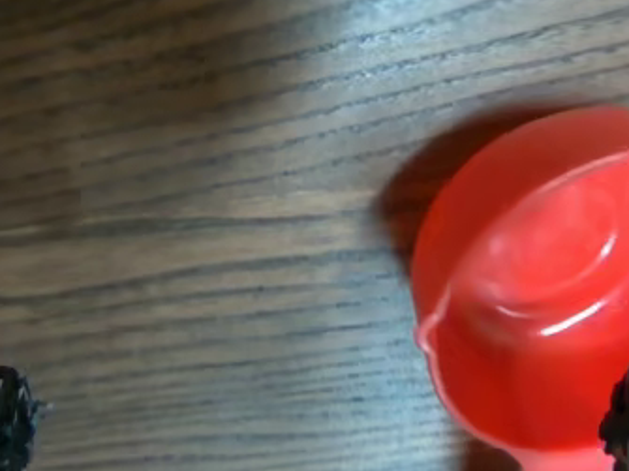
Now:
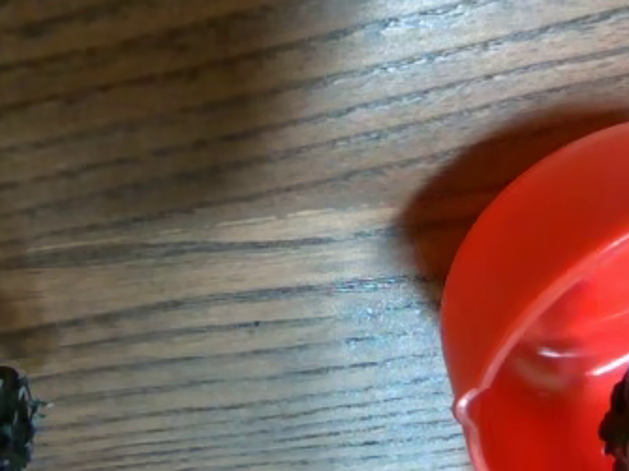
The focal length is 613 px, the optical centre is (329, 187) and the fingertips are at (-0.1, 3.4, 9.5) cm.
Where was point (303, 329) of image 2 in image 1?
[300, 294]
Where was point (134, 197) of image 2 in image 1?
[160, 180]
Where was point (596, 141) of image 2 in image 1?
[529, 127]
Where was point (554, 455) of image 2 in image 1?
[509, 396]
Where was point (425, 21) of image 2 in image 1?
[395, 37]
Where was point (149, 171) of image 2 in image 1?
[172, 158]
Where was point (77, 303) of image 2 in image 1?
[112, 269]
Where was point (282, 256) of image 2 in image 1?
[282, 230]
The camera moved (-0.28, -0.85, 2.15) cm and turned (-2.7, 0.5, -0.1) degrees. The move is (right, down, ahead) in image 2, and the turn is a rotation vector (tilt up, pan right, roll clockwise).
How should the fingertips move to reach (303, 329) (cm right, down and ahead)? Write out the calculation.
In image 1: (300, 294)
Lens distortion: small
Without the rotation = (300, 294) rotated by (2.7, -0.5, 0.1) degrees = (295, 264)
Disparity in y = 264 − 329 = -65 px
Pixels from centre = 264 − 187 = 77 px
Depth = (focal length × move down − pixels from centre × move ahead) ÷ disparity = (613 × (-0.85) − 77 × 2.15) ÷ (-65) = (-521.05 − 165.55) ÷ (-65) = -686.6 ÷ (-65) = 10.6 cm
Right of the camera = (x − centre x) × depth ÷ focal length = (303 − 329) × 10.6 ÷ 613 = -0.4 cm
Down from the camera = (y − centre y) × depth ÷ focal length = (329 − 187) × 10.6 ÷ 613 = 2.5 cm
Offset = (right, down, depth) − fingertips = (-0.4, 2.5, 10.6) − (-0.1, 3.4, 9.5) = (-0.3, -0.9, 1.1) cm
Between the fingers? maybe
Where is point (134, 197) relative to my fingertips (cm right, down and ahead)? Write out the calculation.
In image 1: (160, 180)
Lens distortion: small
Without the rotation = (160, 180) rotated by (2.7, -0.5, 0.1) degrees = (154, 151)
Disparity in y = 151 − 197 = -46 px
Pixels from centre = 151 − 187 = -36 px
Depth = (focal length × move down − pixels from centre × move ahead) ÷ disparity = (613 × (-0.85) − (-36) × 2.15) ÷ (-46) = (-521.05 − (-77.4)) ÷ (-46) = -443.65 ÷ (-46) = 9.6 cm
Right of the camera = (x − centre x) × depth ÷ focal length = (134 − 329) × 9.6 ÷ 613 = -3.1 cm
Down from the camera = (y − centre y) × depth ÷ focal length = (197 − 187) × 9.6 ÷ 613 = 0.2 cm
Offset = (right, down, depth) − fingertips = (-3.1, 0.2, 9.6) − (-0.1, 3.4, 9.5) = (-3.0, -3.2, 0.1) cm
Between the fingers? no
